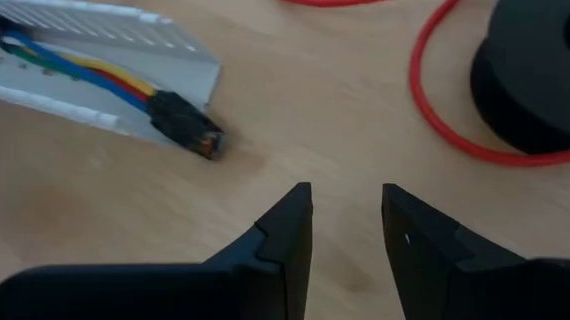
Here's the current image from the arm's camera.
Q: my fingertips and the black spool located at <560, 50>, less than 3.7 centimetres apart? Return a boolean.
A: False
